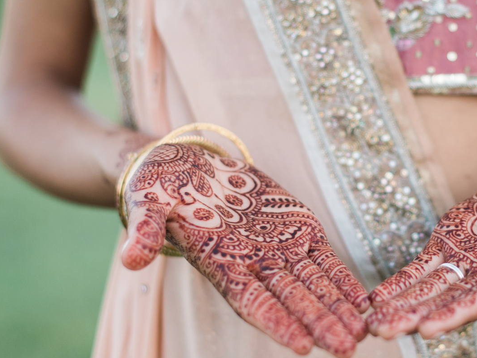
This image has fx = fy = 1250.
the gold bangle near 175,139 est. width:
6.7 cm.
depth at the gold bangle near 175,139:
62.3 cm.
